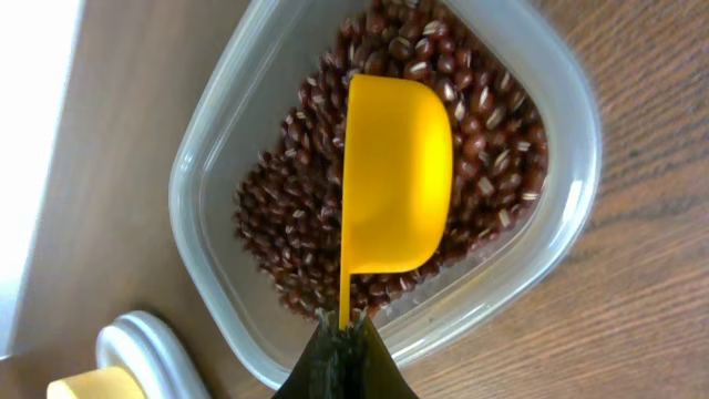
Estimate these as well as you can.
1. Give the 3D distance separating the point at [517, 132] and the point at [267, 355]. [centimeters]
~12.8 cm
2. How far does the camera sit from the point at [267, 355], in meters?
~0.151 m
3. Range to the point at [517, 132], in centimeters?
~10.5 cm
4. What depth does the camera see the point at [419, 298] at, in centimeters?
~14.3 cm
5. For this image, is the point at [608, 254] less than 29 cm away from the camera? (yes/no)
yes
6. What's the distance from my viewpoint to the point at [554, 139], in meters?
~0.075 m
